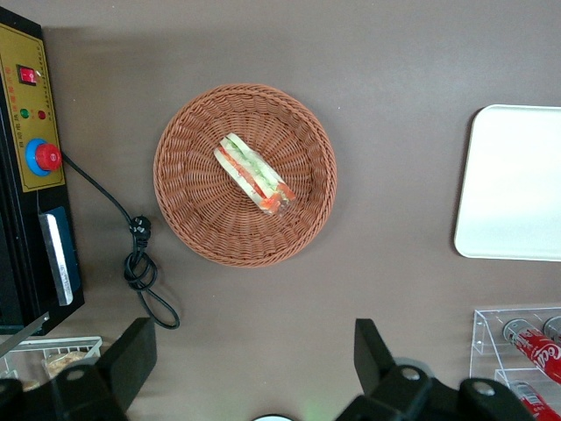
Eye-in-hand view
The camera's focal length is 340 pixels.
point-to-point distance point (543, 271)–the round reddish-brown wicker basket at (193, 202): 0.651 m
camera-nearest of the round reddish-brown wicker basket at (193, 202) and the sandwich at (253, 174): The sandwich
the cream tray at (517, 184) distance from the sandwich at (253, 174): 0.459 m
